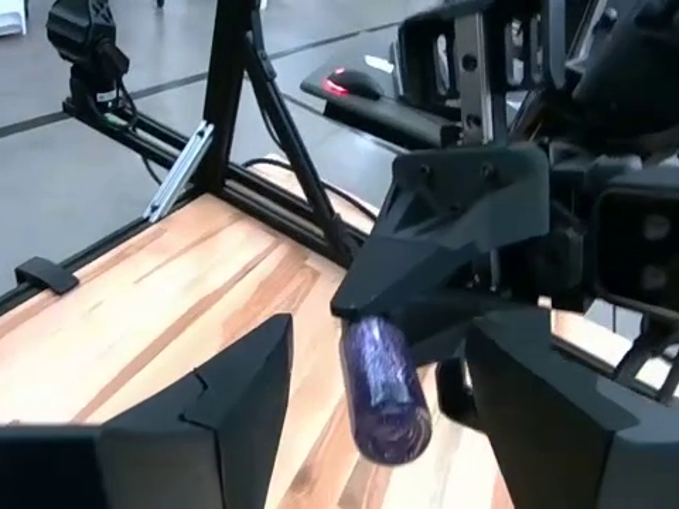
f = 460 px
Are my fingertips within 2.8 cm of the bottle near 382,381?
yes

